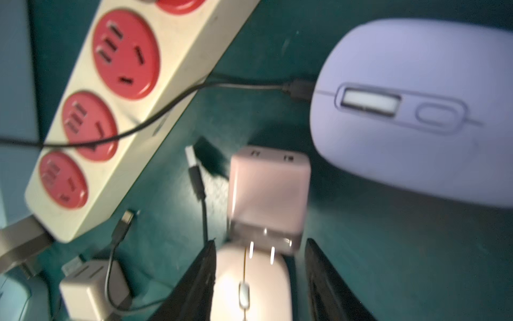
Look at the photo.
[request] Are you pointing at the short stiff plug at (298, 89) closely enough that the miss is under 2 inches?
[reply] No.
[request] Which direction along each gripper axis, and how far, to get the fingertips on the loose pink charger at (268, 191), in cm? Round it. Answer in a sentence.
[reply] Measured from the fingertips in gripper coordinates, the loose pink charger at (268, 191) lies 1 centimetre right, 3 centimetres up and 1 centimetre forward.
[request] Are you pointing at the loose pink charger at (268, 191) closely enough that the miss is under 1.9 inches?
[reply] Yes.
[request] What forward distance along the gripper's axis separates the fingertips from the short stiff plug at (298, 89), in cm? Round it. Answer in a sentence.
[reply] Ignoring sideways offset, the short stiff plug at (298, 89) is ahead of the fingertips along the gripper's axis by 4 centimetres.
